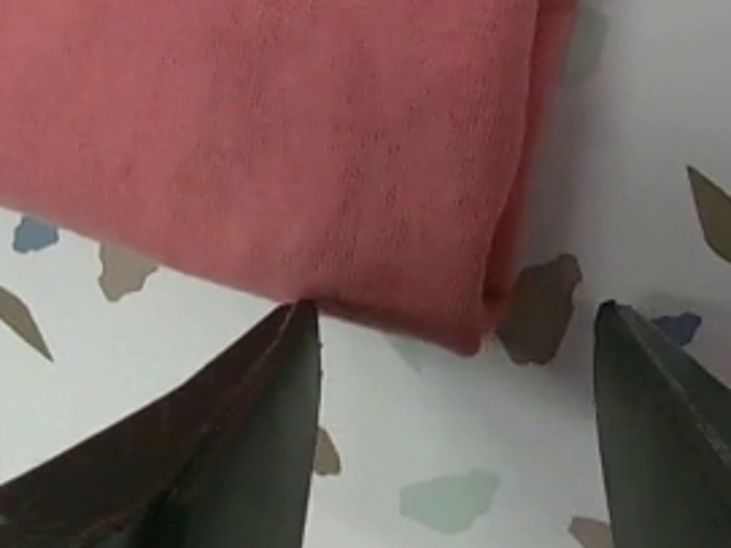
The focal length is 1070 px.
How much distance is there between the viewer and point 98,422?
0.208m

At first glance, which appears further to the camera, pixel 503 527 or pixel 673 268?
pixel 503 527

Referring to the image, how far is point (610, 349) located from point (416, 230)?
0.106ft

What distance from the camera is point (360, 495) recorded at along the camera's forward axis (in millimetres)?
190

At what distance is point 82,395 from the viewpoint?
206 mm

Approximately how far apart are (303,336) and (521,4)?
4.9cm

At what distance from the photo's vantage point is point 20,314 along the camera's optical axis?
20.3 cm

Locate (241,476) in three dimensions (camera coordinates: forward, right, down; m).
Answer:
(0.100, -0.011, 0.018)

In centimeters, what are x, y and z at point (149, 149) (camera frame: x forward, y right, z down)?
(15.8, -3.1, -1.8)

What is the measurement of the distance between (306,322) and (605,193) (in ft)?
0.146

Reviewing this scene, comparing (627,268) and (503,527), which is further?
(503,527)

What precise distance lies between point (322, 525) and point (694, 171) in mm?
98

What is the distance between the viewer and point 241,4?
144 millimetres

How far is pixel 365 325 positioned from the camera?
16.5 cm

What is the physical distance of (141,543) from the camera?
0.073m

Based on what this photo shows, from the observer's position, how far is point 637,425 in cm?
11.0

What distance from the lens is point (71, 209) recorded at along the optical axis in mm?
169

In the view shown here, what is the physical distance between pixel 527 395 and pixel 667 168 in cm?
4.5

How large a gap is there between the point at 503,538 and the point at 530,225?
59 millimetres

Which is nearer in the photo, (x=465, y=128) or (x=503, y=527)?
(x=465, y=128)

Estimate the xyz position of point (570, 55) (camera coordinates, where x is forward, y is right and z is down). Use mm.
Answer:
(138, 27, -29)
